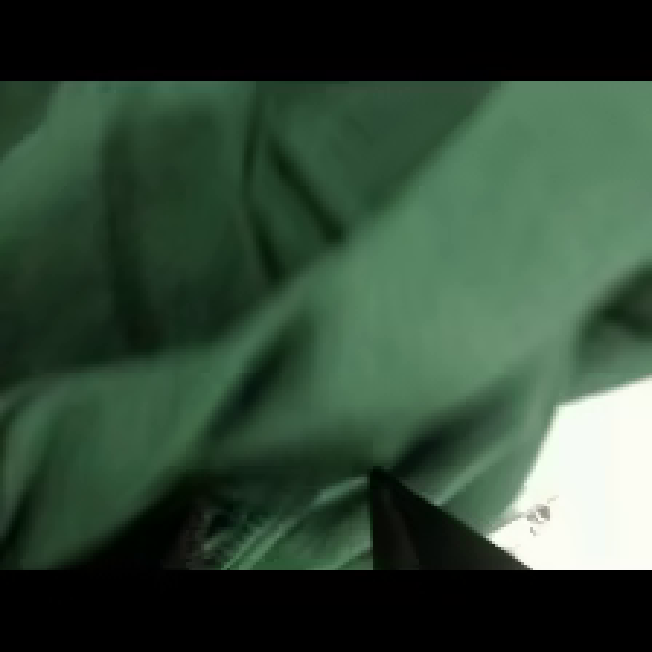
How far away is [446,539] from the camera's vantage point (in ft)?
0.484
